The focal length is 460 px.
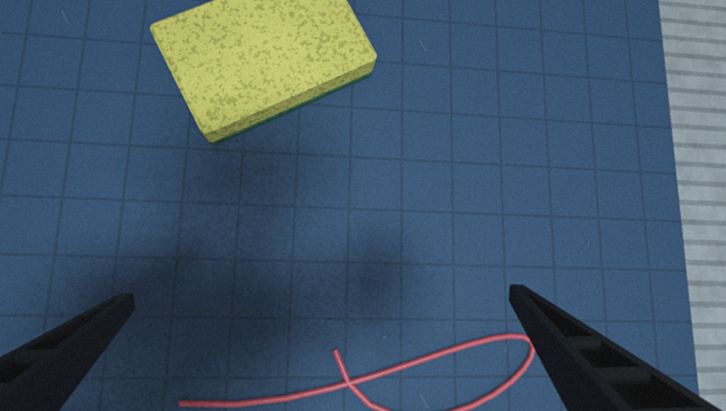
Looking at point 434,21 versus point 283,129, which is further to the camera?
point 434,21

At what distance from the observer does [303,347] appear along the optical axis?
24.6 cm

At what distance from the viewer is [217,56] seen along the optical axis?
0.795 ft

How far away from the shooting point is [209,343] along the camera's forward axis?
0.791ft

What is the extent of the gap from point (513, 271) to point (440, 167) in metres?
0.07

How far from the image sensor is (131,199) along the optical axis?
0.816 ft

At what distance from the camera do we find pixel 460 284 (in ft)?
0.86

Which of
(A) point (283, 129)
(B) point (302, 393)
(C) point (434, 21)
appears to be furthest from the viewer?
(C) point (434, 21)

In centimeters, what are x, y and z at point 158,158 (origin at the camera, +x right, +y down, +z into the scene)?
(-11.2, -2.6, 25.4)

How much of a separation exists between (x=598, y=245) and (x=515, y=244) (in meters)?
0.05

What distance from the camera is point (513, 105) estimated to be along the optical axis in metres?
0.28

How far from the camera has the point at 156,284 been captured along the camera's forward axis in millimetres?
243

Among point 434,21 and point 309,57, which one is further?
point 434,21

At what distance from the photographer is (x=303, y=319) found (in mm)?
248

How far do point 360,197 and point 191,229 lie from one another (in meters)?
0.09

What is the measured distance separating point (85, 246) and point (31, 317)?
0.04 metres

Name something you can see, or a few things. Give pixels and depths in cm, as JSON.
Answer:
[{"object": "sponge", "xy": [263, 55], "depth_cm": 24.5}]

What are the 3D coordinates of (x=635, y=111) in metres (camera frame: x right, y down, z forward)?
(0.175, -0.061, 0.293)
